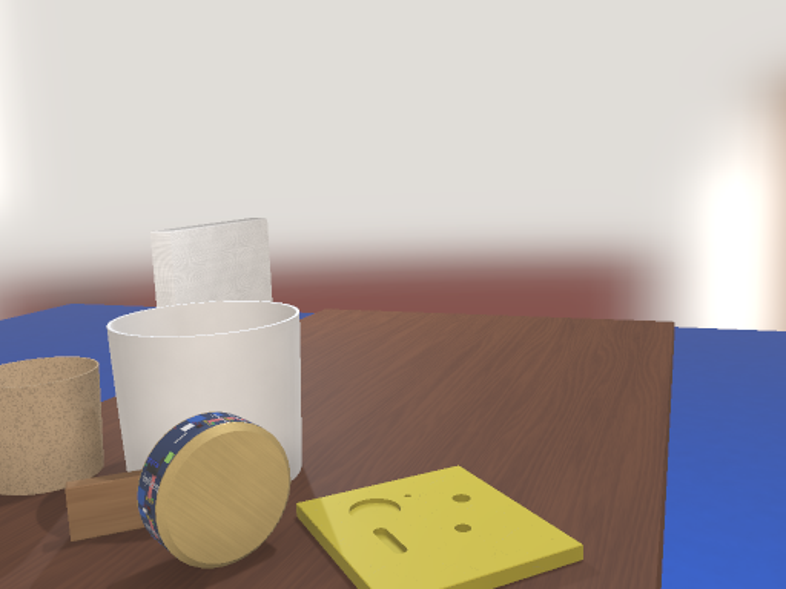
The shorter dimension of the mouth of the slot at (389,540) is 0.9cm.
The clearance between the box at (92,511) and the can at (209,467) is 4.7cm.
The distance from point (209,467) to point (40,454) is 19.8cm.
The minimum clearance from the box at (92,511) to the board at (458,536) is 8.9cm.
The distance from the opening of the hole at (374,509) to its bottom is 0.3cm.
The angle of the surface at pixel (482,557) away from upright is 90 deg.
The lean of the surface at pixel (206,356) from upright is 2 deg.
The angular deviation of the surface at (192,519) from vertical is 0 deg.
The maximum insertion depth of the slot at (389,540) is 0.4cm.
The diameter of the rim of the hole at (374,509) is 3.3cm.
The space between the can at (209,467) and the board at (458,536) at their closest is 2.1cm.
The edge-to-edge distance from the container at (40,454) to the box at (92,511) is 8.0cm.
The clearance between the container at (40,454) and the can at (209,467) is 15.2cm.
